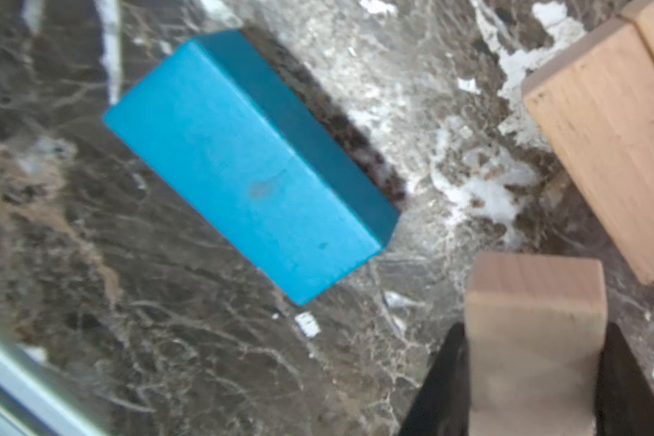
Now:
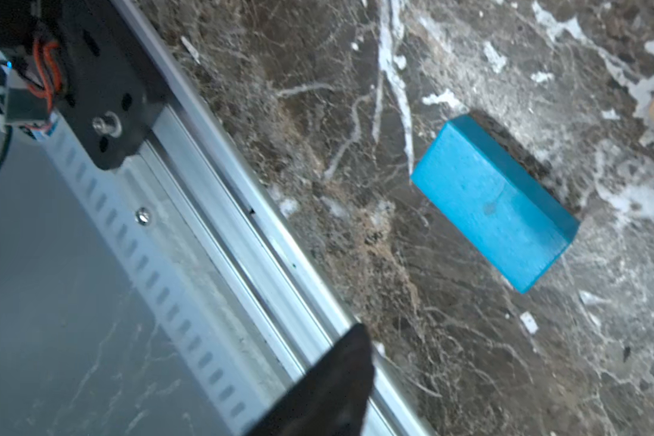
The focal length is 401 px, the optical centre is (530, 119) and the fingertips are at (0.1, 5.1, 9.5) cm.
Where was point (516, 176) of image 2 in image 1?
[311, 148]
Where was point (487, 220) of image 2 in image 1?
[255, 204]
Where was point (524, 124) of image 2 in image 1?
[338, 69]
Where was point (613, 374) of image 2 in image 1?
[411, 379]
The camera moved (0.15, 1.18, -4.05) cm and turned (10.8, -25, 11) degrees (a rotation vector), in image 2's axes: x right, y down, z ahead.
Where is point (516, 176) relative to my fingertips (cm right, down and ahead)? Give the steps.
In image 1: (311, 148)
Lens distortion: small
Corrected for the turn = (311, 148) rotated by (-10.8, 25, -11) degrees = (515, 241)
Shift in y = 241 - 176 = 65 px
Pixels from centre = 241 - 119 = 122 px
Depth = (focal length * move down - pixels from centre * move ahead) / shift = (401 * 1.18 - 122 * (-4.05)) / 65 = (473.18 - (-494.1)) / 65 = 967.28 / 65 = 14.9 cm
Right of the camera = (x - centre x) * depth / focal length = (516 - 530) * 14.9 / 401 = -0.5 cm
Down from the camera = (y - centre y) * depth / focal length = (176 - 119) * 14.9 / 401 = 2.1 cm
From the fingertips = (right, down, depth) - fingertips = (-0.5, 2.1, 14.9) - (0.1, 5.1, 9.5) = (-0.6, -3.0, 5.4) cm
Between the fingers? no
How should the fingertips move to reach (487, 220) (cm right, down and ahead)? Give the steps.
In image 1: (255, 204)
Lens distortion: small
Corrected for the turn = (255, 204) rotated by (-10.8, 25, -11) degrees = (478, 298)
Shift in y = 298 - 220 = 78 px
Pixels from centre = 298 - 119 = 179 px
Depth = (focal length * move down - pixels from centre * move ahead) / shift = (401 * 1.18 - 179 * (-4.05)) / 78 = (473.18 - (-724.95)) / 78 = 1198.13 / 78 = 15.4 cm
Right of the camera ~ -1.6 cm
Down from the camera ~ 3.6 cm
From the fingertips = (right, down, depth) - fingertips = (-1.6, 3.6, 15.4) - (0.1, 5.1, 9.5) = (-1.7, -1.5, 5.9) cm
Between the fingers? no
